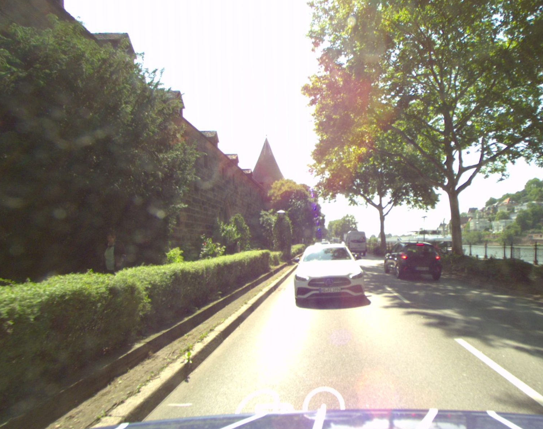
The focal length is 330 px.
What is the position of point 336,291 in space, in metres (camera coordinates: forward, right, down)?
(8.23, 1.70, 1.99)

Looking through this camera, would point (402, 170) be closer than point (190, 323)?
No

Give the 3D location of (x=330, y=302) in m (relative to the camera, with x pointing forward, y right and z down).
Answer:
(8.59, 1.63, 2.36)

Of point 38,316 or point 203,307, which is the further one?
point 203,307

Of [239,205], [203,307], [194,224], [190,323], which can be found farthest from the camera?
[239,205]

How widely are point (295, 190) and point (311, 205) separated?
323 cm

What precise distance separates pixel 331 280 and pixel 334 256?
3.12m

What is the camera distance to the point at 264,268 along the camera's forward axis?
1315cm

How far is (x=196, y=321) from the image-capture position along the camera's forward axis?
5.85 m

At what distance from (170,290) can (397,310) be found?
16.0 feet

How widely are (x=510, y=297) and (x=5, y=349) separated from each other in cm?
1057

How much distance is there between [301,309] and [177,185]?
573 cm

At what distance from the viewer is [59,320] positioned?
3153 mm

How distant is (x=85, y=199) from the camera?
9.94m

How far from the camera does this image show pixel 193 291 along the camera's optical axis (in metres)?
6.15

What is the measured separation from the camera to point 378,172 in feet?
119

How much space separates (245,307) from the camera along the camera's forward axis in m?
7.64

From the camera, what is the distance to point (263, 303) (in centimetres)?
890

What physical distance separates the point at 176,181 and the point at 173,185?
120 cm

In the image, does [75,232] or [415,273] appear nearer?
[75,232]

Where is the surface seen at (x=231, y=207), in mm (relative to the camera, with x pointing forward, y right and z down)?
(32672, -3548, -557)

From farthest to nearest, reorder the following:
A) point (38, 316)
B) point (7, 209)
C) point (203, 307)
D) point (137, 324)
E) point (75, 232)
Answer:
point (75, 232) > point (7, 209) > point (203, 307) > point (137, 324) > point (38, 316)

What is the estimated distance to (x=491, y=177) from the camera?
78.5 feet
